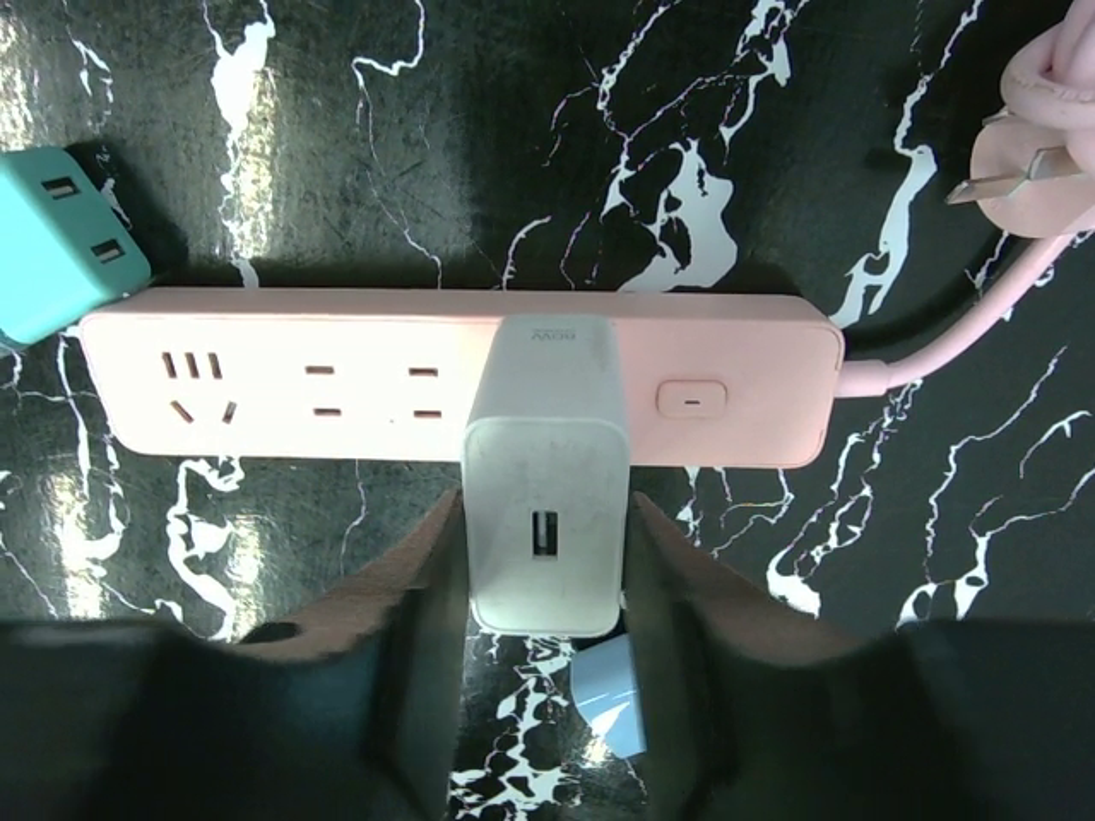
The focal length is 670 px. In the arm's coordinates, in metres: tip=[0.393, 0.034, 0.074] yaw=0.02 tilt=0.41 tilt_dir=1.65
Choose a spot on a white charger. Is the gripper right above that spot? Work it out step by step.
White charger: pixel (544, 460)
Where the gripper would land: (546, 505)
Gap right in the picture ≈ 0.000 m
Gap up in the picture ≈ 0.023 m
Picture right, in the arm's axes = (cos(yaw), sin(yaw)) = (cos(0.02), sin(0.02)) = (1.000, 0.020)
Picture up, in the arm's axes = (-sin(yaw), cos(yaw)) = (-0.020, 1.000)
Move = gap right · picture right + gap up · picture up = 0.000 · (1.000, 0.020) + 0.023 · (-0.020, 1.000) = (0.000, 0.023) m
Target = tip + move = (0.393, 0.034) + (0.000, 0.023) = (0.393, 0.057) m
Length of the move = √(0.000² + 0.023²) = 0.023 m
Lined up (within 0.02 m)? 0.023 ≥ 0.02, so no
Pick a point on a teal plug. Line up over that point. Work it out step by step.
Teal plug: pixel (74, 260)
Where the gripper would land: (546, 505)
Gap right in the picture ≈ -0.121 m
Gap up in the picture ≈ 0.045 m
Picture right, in the arm's axes = (cos(yaw), sin(yaw)) = (cos(0.02), sin(0.02)) = (1.000, 0.020)
Picture up, in the arm's axes = (-sin(yaw), cos(yaw)) = (-0.020, 1.000)
Move = gap right · picture right + gap up · picture up = -0.121 · (1.000, 0.020) + 0.045 · (-0.020, 1.000) = (-0.122, 0.043) m
Target = tip + move = (0.393, 0.034) + (-0.122, 0.043) = (0.271, 0.077) m
Length of the move = √((-0.122)² + 0.043²) = 0.129 m
Already lined up (within 0.02 m)? 0.129 ≥ 0.02, so no
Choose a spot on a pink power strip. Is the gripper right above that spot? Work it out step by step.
Pink power strip: pixel (202, 372)
Where the gripper would land: (546, 505)
Gap right in the picture ≈ -0.094 m
Gap up in the picture ≈ 0.016 m
Picture right, in the arm's axes = (cos(yaw), sin(yaw)) = (cos(0.02), sin(0.02)) = (1.000, 0.020)
Picture up, in the arm's axes = (-sin(yaw), cos(yaw)) = (-0.020, 1.000)
Move = gap right · picture right + gap up · picture up = -0.094 · (1.000, 0.020) + 0.016 · (-0.020, 1.000) = (-0.094, 0.014) m
Target = tip + move = (0.393, 0.034) + (-0.094, 0.014) = (0.299, 0.048) m
Length of the move = √((-0.094)² + 0.014²) = 0.095 m
Lined up (within 0.02 m)? 0.095 ≥ 0.02, so no
